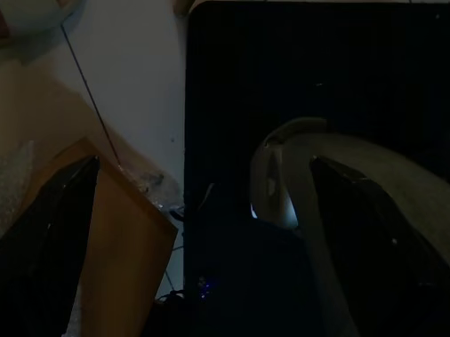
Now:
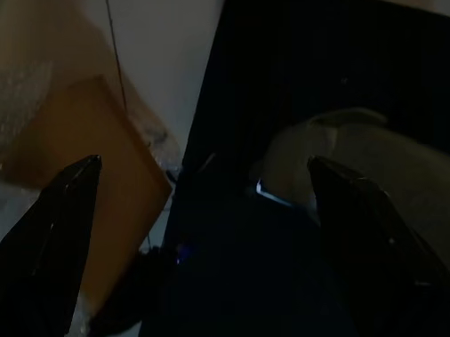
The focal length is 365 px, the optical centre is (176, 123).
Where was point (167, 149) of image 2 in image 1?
[165, 190]
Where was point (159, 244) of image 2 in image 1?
[180, 284]
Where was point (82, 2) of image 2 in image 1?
[54, 70]
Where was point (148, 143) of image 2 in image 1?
[145, 189]
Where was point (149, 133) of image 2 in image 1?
[145, 179]
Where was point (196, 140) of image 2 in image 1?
[191, 174]
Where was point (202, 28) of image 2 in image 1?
[173, 68]
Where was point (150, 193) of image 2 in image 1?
[156, 239]
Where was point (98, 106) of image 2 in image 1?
hidden
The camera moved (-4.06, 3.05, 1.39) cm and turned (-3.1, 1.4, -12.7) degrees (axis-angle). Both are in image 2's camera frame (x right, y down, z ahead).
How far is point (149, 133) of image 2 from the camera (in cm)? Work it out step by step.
Same point in image 1: (145, 179)
Lens distortion: small
Corrected for the turn = (145, 179) rotated by (3.1, -1.4, 12.7) degrees = (127, 150)
Parallax in x = 127 - 149 = -22 px
Pixels from centre = 127 - 176 = -49 px
Depth = (focal length * move right - pixels from centre * move ahead) / parallax = (365 * (-4.06) - (-49) * 1.39) / (-22) = (-1481.9 - (-68.11)) / (-22) = -1413.79 / (-22) = 64.3 cm
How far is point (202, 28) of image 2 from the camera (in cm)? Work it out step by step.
Same point in image 1: (173, 68)
Lens distortion: small
Corrected for the turn = (173, 68) rotated by (3.1, -1.4, 12.7) degrees = (179, 47)
Parallax in x = 179 - 202 = -23 px
Pixels from centre = 179 - 176 = 3 px
Depth = (focal length * move right - pixels from centre * move ahead) / parallax = (365 * (-4.06) - 3 * 1.39) / (-23) = (-1481.9 - 4.17) / (-23) = -1486.07 / (-23) = 64.6 cm
